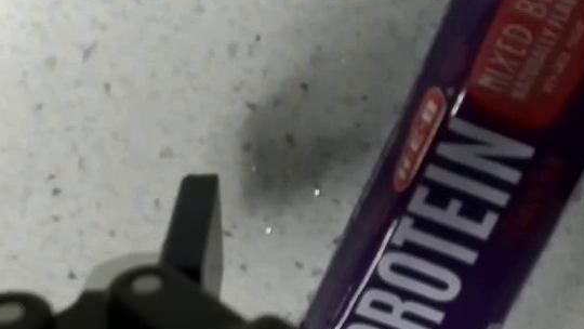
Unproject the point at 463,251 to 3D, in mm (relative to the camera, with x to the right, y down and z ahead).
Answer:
(34, 17, 158)

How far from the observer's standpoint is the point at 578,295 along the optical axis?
182 millimetres

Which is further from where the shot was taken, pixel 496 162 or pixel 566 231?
pixel 566 231

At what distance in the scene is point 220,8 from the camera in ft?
0.52

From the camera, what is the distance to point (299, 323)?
188 mm

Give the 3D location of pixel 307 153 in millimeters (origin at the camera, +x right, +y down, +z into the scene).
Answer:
(3, -3, 171)

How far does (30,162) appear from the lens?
0.17m

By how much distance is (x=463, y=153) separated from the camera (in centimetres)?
15.0

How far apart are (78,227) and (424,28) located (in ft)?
0.29

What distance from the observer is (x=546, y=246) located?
0.18m

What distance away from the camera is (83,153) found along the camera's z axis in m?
0.17

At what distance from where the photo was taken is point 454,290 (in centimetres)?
16.2

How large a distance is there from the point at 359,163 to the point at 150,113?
4.6cm

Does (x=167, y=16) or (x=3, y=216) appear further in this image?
(x=3, y=216)

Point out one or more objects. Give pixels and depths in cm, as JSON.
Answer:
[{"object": "red label", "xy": [554, 45], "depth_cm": 14.1}]

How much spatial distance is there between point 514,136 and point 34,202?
4.14 inches

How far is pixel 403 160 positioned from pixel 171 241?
5.1 cm

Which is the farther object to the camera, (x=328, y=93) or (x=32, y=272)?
(x=32, y=272)
